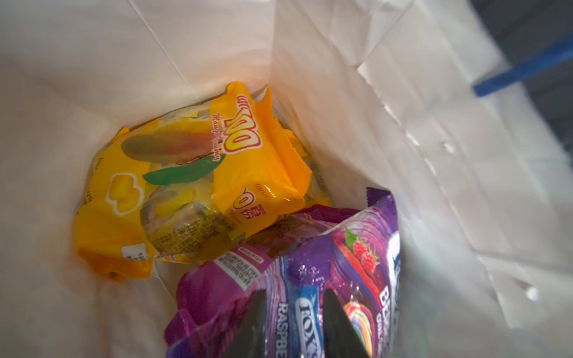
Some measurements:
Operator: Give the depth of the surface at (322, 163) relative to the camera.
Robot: Estimated at 20.6 centimeters.
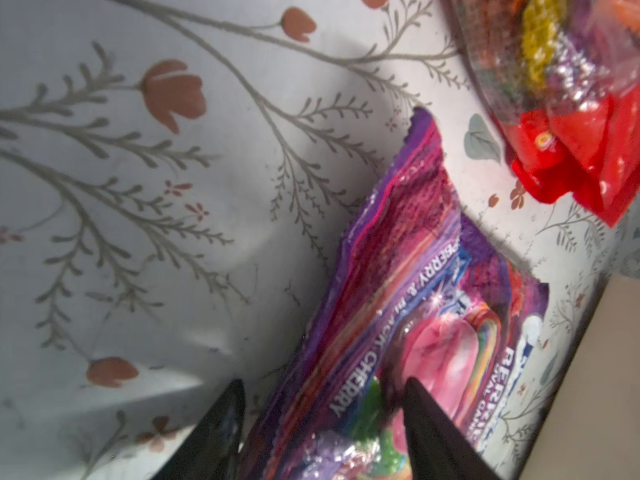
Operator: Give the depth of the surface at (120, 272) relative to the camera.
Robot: Estimated at 7.4 centimeters.
